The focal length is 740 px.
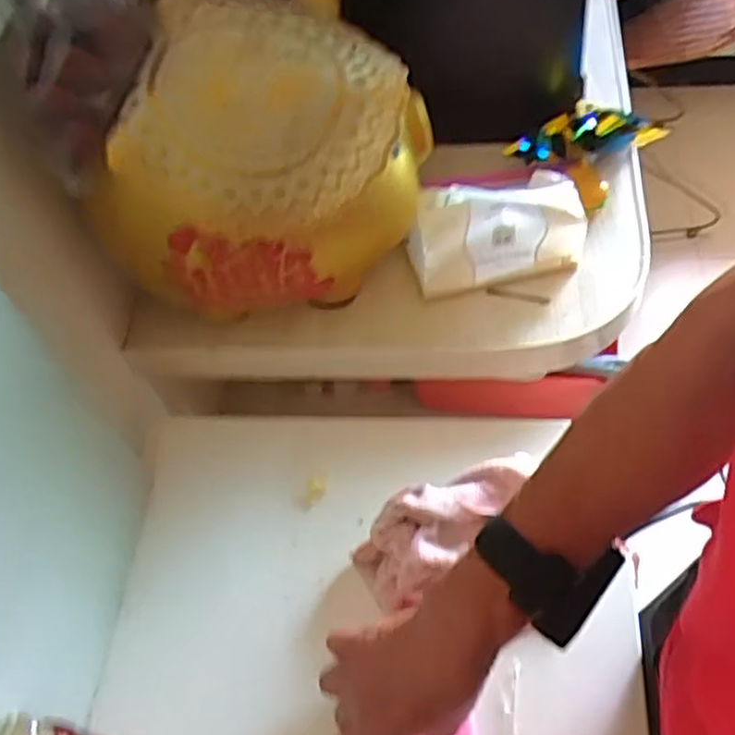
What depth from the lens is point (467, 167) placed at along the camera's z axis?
729 millimetres

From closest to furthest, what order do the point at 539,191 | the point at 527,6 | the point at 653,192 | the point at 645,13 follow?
the point at 539,191
the point at 527,6
the point at 645,13
the point at 653,192

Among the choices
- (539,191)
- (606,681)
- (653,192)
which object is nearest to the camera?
(606,681)

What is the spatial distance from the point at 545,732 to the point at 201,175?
1.406ft

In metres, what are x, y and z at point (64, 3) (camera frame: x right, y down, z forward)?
(-0.170, -0.205, 0.468)

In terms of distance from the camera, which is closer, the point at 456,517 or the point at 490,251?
the point at 456,517

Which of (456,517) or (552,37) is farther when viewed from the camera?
(552,37)

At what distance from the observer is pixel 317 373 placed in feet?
2.112

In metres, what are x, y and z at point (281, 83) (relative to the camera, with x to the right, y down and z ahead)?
(-0.052, -0.177, 0.494)

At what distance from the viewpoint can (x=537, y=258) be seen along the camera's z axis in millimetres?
629

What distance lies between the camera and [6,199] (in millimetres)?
523

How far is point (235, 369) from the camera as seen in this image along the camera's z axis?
646 mm

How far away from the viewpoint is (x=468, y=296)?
2.076 ft

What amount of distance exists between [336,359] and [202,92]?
0.733 ft

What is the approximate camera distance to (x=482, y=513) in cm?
51.4

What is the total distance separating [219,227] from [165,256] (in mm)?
47

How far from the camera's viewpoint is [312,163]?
1.639 ft

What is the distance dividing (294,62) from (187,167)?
0.317ft

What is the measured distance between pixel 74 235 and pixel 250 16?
0.191 m

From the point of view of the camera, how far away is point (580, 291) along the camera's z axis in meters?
0.628

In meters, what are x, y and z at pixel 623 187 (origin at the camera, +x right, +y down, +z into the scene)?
(0.245, -0.171, 0.697)

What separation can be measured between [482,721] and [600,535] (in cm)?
18.0

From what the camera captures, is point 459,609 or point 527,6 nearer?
point 459,609
